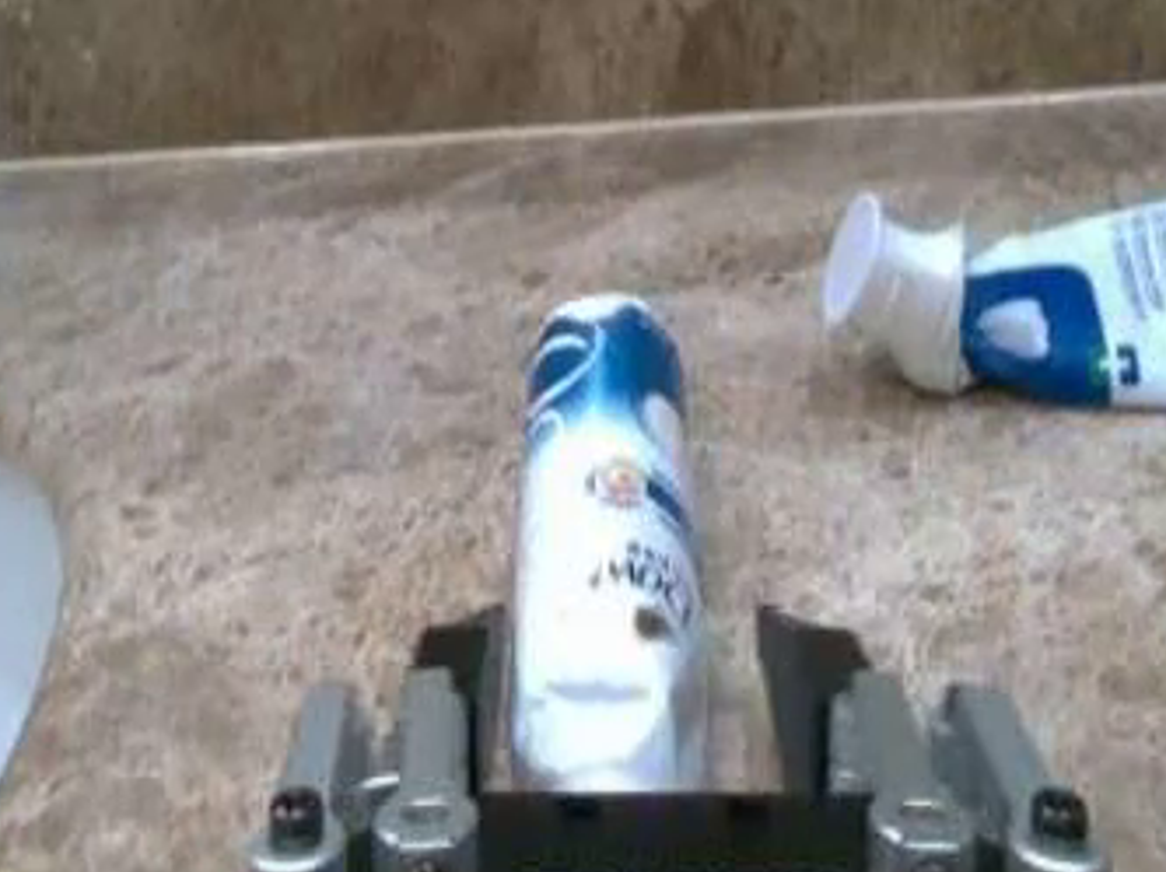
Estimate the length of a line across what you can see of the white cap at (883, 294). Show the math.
Actual span ≈ 3.4 cm
Edge pixels: (824, 294), (961, 294)
Span in pixels = 961 − 824 = 137 px
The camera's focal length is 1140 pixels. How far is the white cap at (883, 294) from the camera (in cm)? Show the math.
Depth = focal length × actual span / span in pixels = 1140 × 3.4 / 137 = 28.3 cm
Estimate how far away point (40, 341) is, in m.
0.385
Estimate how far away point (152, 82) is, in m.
0.478
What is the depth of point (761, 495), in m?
0.279
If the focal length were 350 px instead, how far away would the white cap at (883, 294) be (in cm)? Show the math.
Depth = focal length × actual span / span in pixels = 350 × 3.4 / 137 = 8.7 cm
